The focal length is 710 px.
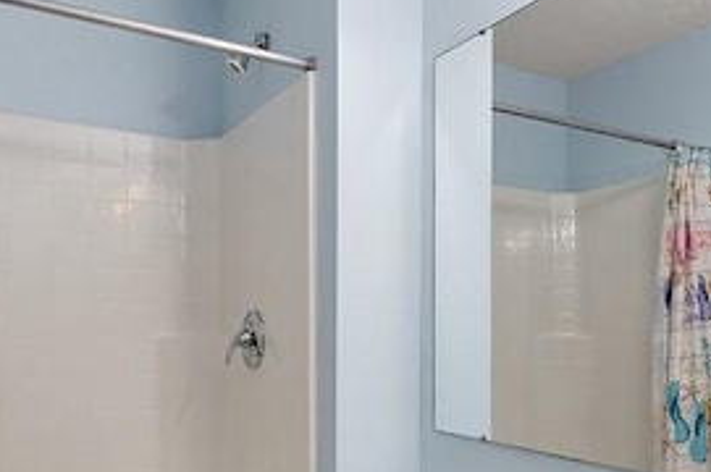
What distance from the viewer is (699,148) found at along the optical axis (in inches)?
42.1

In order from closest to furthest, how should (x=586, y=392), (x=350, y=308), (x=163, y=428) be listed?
(x=586, y=392) < (x=350, y=308) < (x=163, y=428)

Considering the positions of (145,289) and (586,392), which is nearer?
(586,392)

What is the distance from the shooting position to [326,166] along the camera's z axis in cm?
172

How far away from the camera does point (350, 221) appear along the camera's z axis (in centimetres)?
166

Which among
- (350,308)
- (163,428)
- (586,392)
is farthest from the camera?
(163,428)

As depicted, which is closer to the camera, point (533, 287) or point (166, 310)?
point (533, 287)

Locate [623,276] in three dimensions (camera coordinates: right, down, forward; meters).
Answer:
(0.47, 0.07, 1.20)

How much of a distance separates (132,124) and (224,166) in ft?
1.10

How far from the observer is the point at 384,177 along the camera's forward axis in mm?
1710

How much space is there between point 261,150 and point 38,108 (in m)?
0.76

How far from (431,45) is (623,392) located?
3.19ft

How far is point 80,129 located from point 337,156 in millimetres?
1080

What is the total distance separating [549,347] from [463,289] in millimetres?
281

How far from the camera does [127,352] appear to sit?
2.36 metres

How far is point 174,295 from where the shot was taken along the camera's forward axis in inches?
96.5

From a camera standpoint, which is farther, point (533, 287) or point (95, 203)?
point (95, 203)

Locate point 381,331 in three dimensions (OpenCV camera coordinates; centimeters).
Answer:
(7, 23, 165)

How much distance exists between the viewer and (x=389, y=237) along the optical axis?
5.55 ft

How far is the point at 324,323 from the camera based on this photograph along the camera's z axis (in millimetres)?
1678

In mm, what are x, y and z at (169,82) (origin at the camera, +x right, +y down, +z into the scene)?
(-588, -478, 2576)

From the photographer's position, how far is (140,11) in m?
2.55

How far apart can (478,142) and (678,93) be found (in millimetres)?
509
